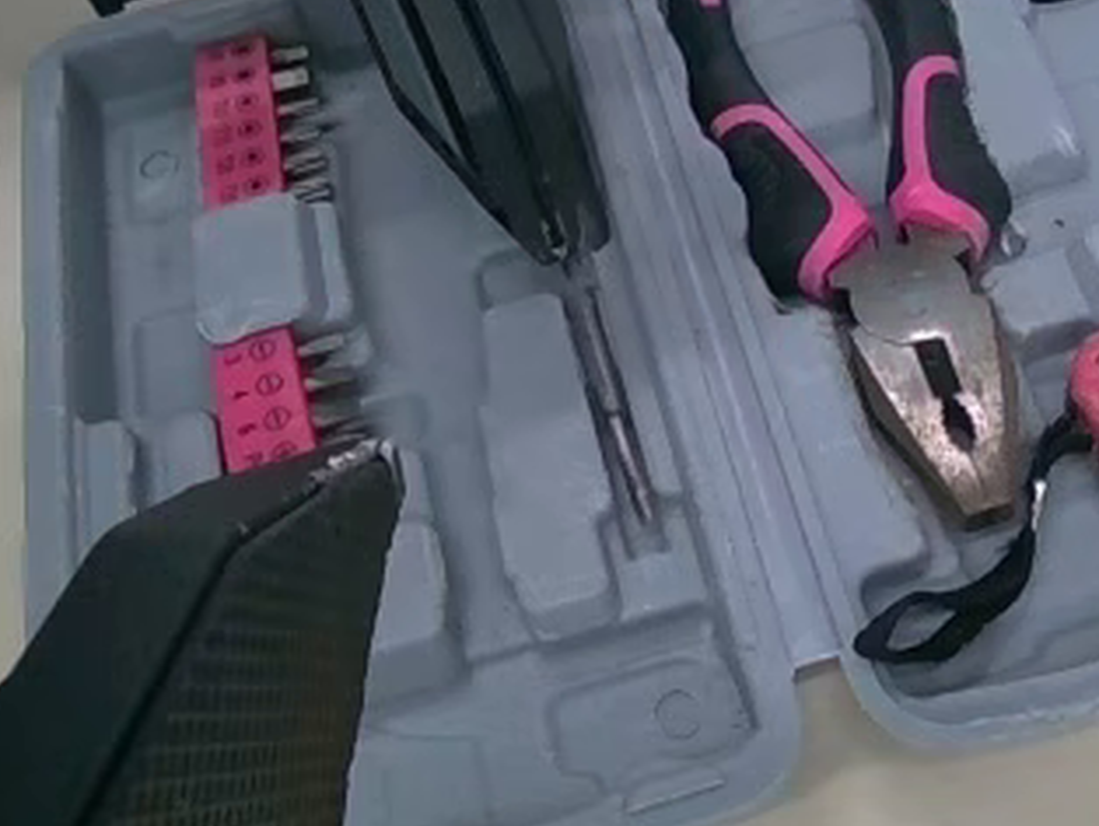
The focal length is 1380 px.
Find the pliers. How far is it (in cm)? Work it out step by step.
Location: (932, 369)
Endpoints: (751, 250), (996, 168)
Size in the image = √((996 - 751)² + (250 - 168)²) = 258 px
Actual size ≈ 4.9 cm
Depth = focal length · actual size / size in the image = 1380 · 4.9 / 258 = 26.2 cm
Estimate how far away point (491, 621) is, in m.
0.230
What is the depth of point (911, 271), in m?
0.252
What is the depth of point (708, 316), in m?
0.249
